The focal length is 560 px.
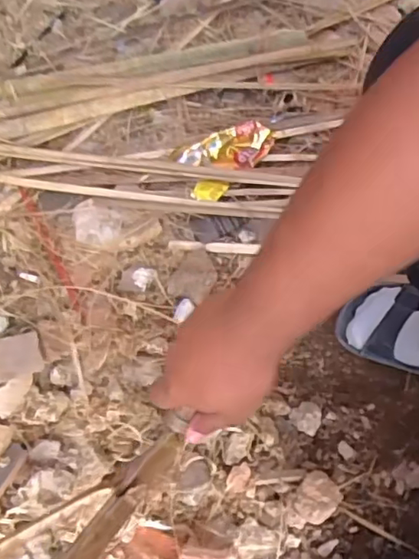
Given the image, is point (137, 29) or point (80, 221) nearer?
point (80, 221)

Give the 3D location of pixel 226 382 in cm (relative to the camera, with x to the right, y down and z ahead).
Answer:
(1.3, 7.3, 40.9)

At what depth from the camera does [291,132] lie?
81.4 cm

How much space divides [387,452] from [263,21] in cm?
68.5

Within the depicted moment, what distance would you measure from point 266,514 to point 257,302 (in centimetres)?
36.7

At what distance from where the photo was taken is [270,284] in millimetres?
354

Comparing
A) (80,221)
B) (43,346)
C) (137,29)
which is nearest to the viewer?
(43,346)

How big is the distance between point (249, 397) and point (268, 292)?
0.322 feet

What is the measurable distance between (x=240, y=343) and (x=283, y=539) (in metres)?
0.341

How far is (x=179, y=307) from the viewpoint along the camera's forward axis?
73.7 centimetres

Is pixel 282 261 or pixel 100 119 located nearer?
pixel 282 261

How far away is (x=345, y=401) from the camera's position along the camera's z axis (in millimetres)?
683

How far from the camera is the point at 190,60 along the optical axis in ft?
2.806

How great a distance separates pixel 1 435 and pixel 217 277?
1.041ft

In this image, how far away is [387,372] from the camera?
693 millimetres

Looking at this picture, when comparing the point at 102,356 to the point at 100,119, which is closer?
the point at 102,356

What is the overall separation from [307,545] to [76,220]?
49.9cm

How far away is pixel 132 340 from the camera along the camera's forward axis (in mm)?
731

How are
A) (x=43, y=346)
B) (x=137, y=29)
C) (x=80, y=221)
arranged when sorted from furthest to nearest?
(x=137, y=29), (x=80, y=221), (x=43, y=346)

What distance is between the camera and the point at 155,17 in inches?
36.37

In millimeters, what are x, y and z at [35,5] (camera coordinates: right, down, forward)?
(-297, -475, 1009)

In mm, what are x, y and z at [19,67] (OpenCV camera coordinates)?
(-295, -335, 925)

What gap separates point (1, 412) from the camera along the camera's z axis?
693 mm
